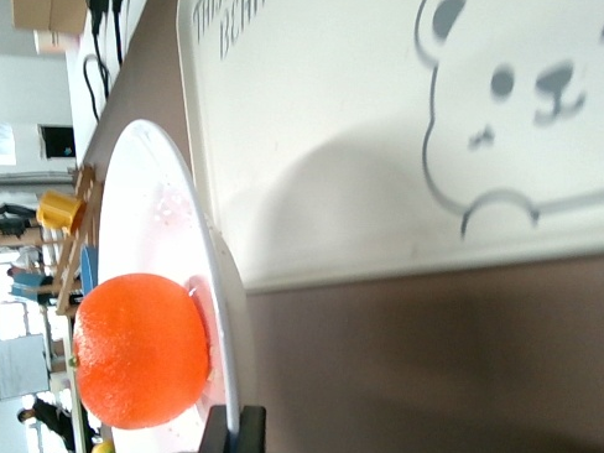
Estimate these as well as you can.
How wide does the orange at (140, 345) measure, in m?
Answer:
About 0.057 m.
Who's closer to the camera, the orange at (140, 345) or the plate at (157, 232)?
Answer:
The orange.
